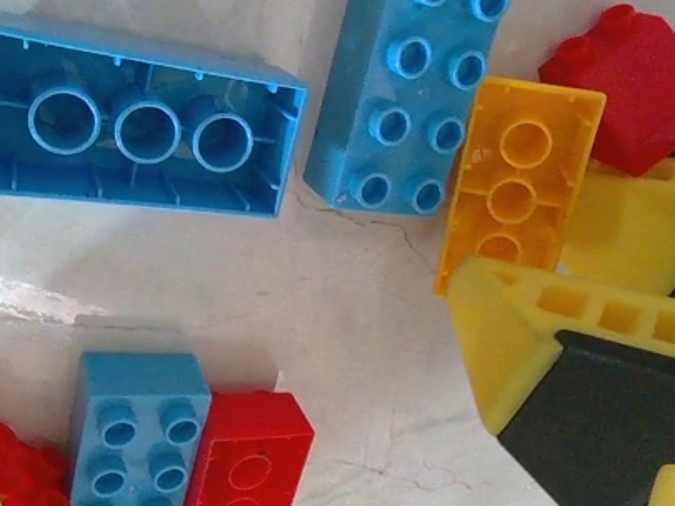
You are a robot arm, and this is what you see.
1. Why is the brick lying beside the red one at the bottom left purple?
It's blue, not purple.
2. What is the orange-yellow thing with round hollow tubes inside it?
It's a toy building brick showing its underside.
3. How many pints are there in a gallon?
Eight pints.
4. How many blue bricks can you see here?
There are three blue bricks.
5. Could you estimate how far the upturned blue brick seen at [137, 135] is from the camera in centimetres? A rough figure will do.
Its depth is about 13 centimeters.
